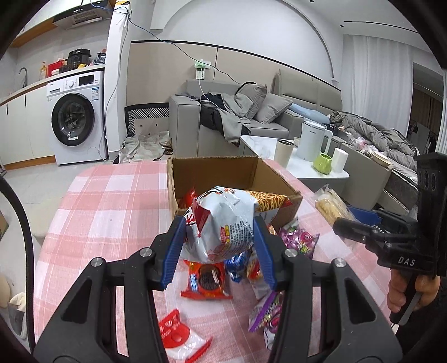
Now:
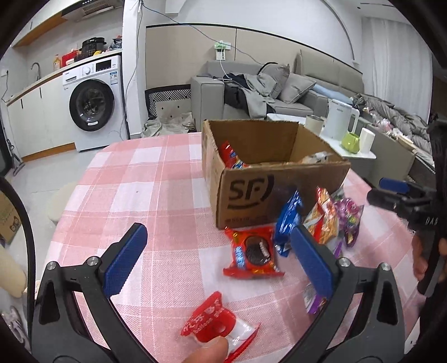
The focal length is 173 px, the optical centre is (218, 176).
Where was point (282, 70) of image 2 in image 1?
[260, 90]
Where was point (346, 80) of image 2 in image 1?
[324, 98]
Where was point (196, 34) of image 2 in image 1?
[177, 52]
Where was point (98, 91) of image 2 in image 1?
[79, 106]
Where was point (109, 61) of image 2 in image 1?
[92, 76]
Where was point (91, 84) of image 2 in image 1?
[73, 98]
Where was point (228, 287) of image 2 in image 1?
[185, 306]
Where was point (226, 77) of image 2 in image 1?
[204, 97]
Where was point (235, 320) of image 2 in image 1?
[189, 333]
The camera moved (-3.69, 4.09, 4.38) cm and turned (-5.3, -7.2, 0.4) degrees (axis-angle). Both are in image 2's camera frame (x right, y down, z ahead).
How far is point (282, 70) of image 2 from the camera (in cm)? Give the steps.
Same point in image 1: (260, 90)
Lens distortion: too large to triangulate
Estimated depth ≈ 177.6 cm
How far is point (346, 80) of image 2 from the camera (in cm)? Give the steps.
Same point in image 1: (324, 98)
Lens distortion: too large to triangulate
Estimated depth ≈ 231.9 cm
